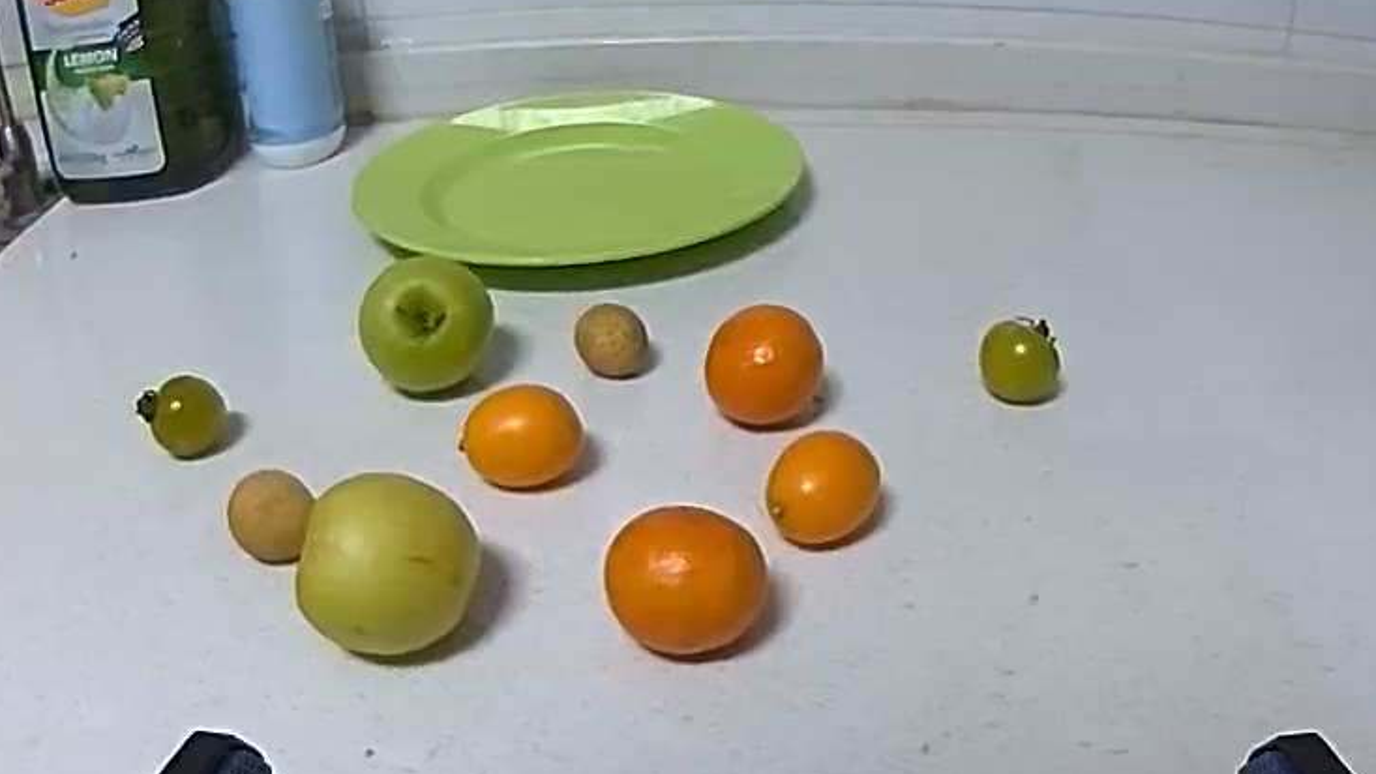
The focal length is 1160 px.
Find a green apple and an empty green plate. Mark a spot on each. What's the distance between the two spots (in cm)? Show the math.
Green apple: pixel (426, 321), depth ≈ 40.1 cm
Empty green plate: pixel (582, 180), depth ≈ 58.4 cm
Difference in the image plane ≈ 8.8 cm
Depth difference = 58.4 − 40.1 = 18.3 cm
Straight-line distance = √(difference in the image plane² + depth difference²) = √(8.8² + 18.3²) = 20.3 cm
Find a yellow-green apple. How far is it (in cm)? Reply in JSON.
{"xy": [388, 565], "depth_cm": 28.3}
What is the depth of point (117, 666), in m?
0.295
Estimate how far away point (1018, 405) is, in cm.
41.1
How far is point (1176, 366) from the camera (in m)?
0.433
